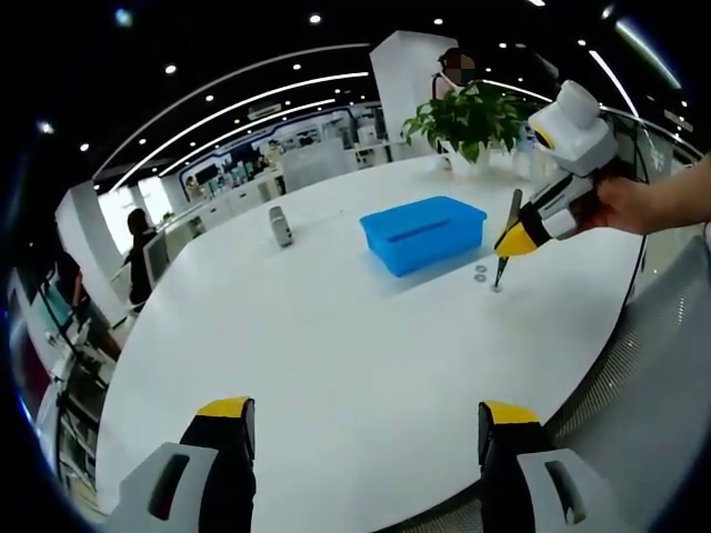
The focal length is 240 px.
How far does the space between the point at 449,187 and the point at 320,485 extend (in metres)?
0.698

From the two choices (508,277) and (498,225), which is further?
(498,225)

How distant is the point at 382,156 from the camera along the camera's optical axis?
11.814ft

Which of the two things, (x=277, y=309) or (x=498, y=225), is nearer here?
(x=277, y=309)

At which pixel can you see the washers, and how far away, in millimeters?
(481, 275), 281 millimeters

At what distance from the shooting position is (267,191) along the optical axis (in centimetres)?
243.5

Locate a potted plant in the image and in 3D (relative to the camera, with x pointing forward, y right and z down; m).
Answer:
(473, 112), at (0.468, 0.296, -0.493)

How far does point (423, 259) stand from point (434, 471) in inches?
9.95

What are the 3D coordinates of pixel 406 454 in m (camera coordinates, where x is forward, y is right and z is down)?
(0.143, 0.029, 0.126)

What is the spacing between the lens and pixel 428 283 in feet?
0.958

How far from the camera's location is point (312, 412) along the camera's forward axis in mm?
187

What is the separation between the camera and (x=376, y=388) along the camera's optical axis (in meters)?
0.197

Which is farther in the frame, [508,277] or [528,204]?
[508,277]

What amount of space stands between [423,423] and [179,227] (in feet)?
11.982

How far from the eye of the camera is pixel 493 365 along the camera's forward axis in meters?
0.183

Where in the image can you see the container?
[426, 232]

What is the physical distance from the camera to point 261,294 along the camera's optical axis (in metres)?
0.357

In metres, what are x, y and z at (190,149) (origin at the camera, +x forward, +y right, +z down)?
(3.588, -4.207, -3.301)

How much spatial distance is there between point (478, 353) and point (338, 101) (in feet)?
19.232

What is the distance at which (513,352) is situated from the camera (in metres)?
0.187
